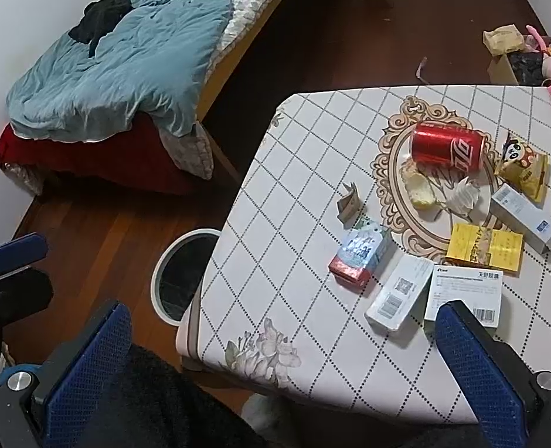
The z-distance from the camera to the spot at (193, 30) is 105 centimeters.
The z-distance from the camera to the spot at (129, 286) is 128 centimeters.
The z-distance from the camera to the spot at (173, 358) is 104 centimeters.
